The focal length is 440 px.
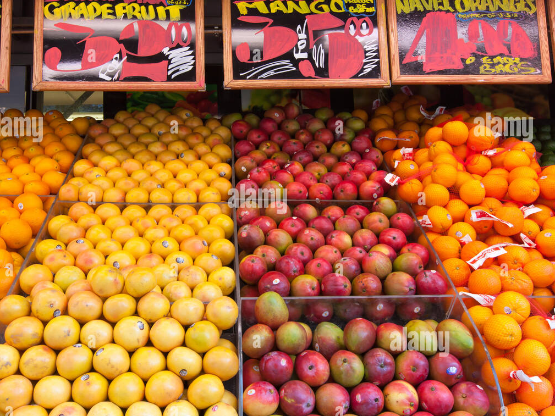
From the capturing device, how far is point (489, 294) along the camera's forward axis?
8.75 feet

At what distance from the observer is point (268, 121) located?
4.11m

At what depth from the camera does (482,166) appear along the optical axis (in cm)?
348

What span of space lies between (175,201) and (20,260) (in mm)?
1059

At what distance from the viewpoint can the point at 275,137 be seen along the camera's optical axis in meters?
3.97

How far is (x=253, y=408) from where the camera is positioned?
1962 millimetres

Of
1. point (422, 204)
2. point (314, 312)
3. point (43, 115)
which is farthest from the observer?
point (43, 115)

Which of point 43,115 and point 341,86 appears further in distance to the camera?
point 43,115

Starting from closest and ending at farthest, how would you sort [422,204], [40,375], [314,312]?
[40,375]
[314,312]
[422,204]

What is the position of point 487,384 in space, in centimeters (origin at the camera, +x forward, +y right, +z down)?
(212, 100, 85)

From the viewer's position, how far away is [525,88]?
4.84m

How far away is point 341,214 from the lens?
316 cm

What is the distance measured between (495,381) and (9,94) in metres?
5.13

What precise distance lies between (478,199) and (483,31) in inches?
52.0

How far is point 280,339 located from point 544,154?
10.7 ft

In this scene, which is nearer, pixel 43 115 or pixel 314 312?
pixel 314 312

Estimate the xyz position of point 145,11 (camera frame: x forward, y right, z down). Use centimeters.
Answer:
(333, -99, -147)

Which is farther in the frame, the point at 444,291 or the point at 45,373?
the point at 444,291

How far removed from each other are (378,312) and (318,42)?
207cm

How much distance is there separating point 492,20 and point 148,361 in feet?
11.3

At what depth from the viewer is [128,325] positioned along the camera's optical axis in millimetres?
2059

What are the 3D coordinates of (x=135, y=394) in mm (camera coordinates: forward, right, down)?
(1888, -625, 821)

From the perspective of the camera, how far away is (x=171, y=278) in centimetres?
240
